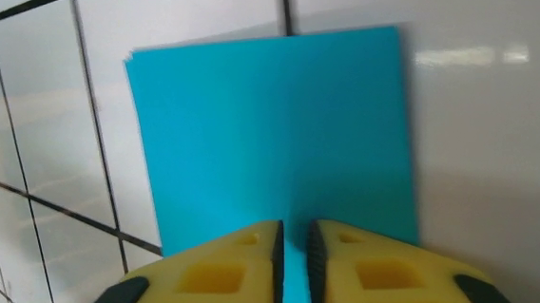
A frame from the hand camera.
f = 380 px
the teal-blue paper at pixel <279, 128> fingertip range (millimetres) = 28
